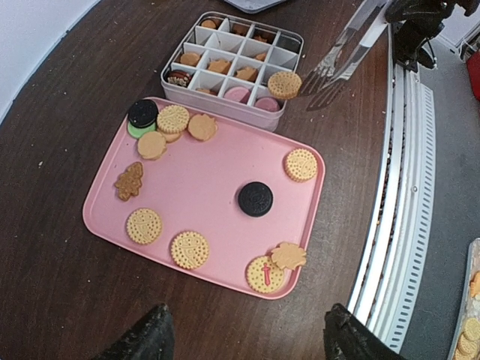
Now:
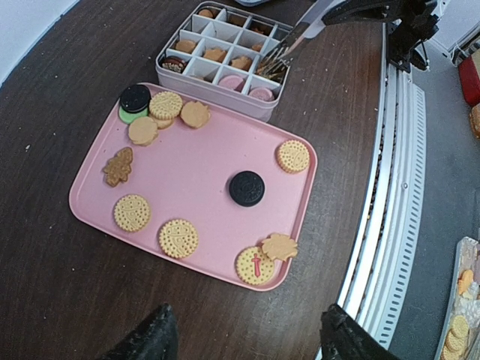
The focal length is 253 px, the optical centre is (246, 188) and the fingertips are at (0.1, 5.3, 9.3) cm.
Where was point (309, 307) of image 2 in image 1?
[319, 314]
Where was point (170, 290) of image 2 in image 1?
[182, 299]
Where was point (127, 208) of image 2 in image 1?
[139, 222]
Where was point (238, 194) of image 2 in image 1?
[247, 205]
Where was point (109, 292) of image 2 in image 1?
[124, 302]
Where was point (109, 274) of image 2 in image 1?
[124, 285]
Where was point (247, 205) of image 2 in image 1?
[256, 216]
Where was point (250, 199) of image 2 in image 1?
[259, 209]
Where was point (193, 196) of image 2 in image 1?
[202, 208]
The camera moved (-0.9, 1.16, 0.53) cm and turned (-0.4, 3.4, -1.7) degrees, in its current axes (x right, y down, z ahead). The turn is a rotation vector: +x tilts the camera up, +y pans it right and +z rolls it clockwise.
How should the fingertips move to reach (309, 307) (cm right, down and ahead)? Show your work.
Same point in image 1: (319, 314)
Lens distortion: too large to triangulate
Depth by eye ≈ 31.1 cm
Right of the camera ≈ 8.5 cm
Down from the camera ≈ 16.3 cm
From the fingertips = (right, down, depth) − fingertips = (8.5, 16.3, 31.1) − (0.1, 5.3, 9.3) = (8.4, 11.0, 21.8) cm
Would the fingertips close on that exact spot? no
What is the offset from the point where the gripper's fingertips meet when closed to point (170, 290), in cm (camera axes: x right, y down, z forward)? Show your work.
Same point in image 1: (182, 299)
Lens distortion: too large to triangulate
Depth by eye ≈ 28.9 cm
Right of the camera ≈ -9.5 cm
Down from the camera ≈ 12.7 cm
From the fingertips = (right, down, depth) − fingertips = (-9.5, 12.7, 28.9) − (0.1, 5.3, 9.3) = (-9.6, 7.4, 19.6) cm
Would the fingertips close on that exact spot? no
